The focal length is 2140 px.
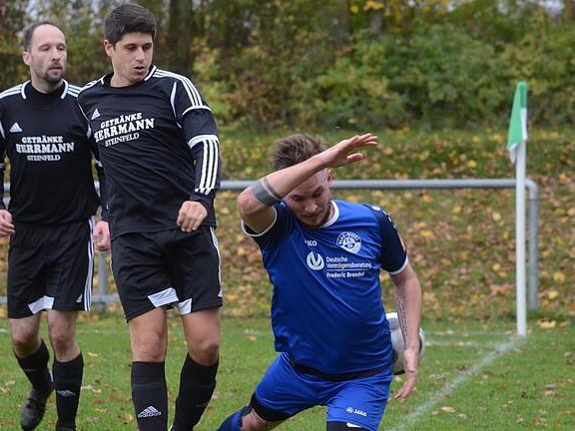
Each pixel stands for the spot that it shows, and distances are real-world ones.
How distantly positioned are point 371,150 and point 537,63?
9285mm

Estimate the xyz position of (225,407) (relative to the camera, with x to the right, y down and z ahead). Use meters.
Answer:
(-0.41, 1.27, 14.08)

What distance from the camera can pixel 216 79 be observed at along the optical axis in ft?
151

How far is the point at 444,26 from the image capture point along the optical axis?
4602 cm

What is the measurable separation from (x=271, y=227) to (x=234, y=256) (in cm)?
1811

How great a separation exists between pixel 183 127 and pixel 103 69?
106 ft

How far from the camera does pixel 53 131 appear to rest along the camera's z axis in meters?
11.9

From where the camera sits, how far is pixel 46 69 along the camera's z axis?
12.0 metres

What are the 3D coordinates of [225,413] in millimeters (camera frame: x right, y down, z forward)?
(-402, 1276, 13755)

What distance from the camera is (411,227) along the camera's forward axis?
1116 inches

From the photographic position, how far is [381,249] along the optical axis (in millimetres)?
9378

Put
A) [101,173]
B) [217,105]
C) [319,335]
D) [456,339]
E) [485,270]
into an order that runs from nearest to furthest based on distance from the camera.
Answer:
[319,335], [101,173], [456,339], [485,270], [217,105]

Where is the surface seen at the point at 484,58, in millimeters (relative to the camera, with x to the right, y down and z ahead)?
(4116, -3282, 44622)

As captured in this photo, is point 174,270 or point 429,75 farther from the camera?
point 429,75

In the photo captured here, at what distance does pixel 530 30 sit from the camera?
46911 millimetres

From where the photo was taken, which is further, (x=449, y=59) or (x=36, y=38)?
(x=449, y=59)

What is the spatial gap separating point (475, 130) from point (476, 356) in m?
23.2

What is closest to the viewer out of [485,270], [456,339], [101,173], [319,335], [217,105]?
[319,335]

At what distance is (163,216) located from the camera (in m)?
10.3

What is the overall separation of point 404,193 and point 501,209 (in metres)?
1.86

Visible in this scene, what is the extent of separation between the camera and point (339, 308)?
29.9ft

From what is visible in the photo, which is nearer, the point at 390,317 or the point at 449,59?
the point at 390,317

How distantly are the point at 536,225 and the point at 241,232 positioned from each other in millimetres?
7167
